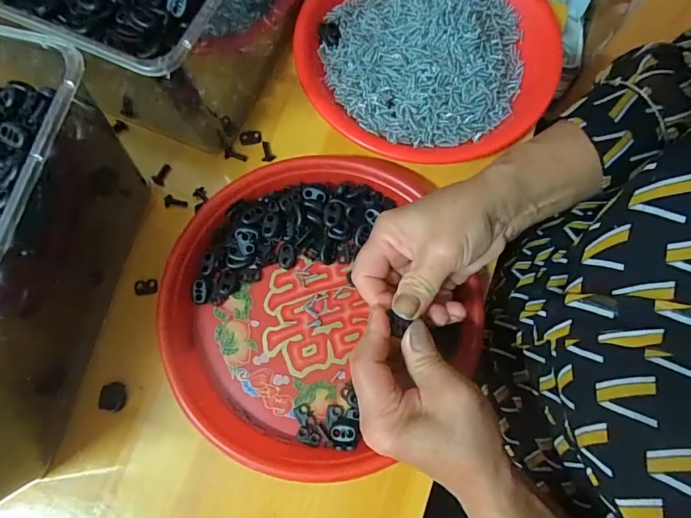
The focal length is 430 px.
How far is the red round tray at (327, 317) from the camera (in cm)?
33.3
